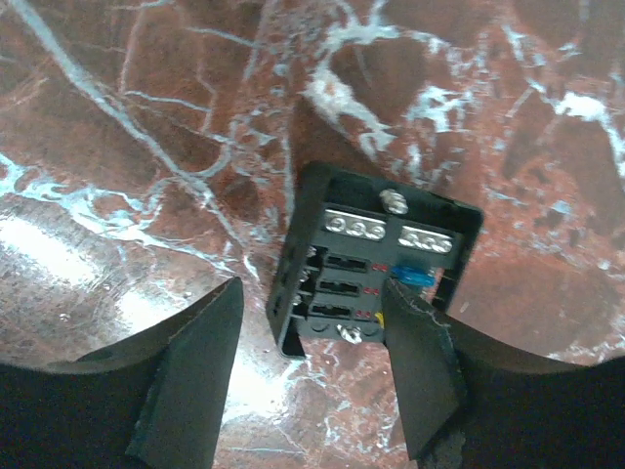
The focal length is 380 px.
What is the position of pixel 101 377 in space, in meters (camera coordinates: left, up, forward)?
(0.035, -0.023, 0.062)

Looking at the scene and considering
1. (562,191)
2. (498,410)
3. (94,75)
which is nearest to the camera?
(498,410)

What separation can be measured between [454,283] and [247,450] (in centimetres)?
15.5

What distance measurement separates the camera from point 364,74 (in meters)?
0.177

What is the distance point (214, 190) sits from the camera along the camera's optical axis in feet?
0.567

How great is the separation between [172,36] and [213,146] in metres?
0.045

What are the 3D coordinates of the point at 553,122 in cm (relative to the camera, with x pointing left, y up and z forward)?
(-13.8, 6.5, 21.8)

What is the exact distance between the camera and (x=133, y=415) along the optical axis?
73 mm

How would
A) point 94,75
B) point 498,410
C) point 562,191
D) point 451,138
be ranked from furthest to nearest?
point 562,191 > point 451,138 > point 94,75 > point 498,410

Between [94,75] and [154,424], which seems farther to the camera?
[94,75]

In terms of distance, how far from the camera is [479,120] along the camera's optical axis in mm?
203

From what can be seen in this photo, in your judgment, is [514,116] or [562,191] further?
[562,191]

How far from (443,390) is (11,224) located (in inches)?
6.72

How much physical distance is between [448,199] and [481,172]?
0.146ft

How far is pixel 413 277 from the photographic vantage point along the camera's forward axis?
0.593 feet

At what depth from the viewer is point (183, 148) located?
0.163 meters

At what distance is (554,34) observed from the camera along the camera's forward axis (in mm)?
200

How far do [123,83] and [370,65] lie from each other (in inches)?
4.20

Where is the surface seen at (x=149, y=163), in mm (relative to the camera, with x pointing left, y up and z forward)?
(70, 31, 161)

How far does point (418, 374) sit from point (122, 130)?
0.470 ft

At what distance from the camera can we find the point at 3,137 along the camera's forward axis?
14.3 centimetres

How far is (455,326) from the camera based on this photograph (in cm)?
9.8

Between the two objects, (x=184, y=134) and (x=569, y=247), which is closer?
(x=184, y=134)
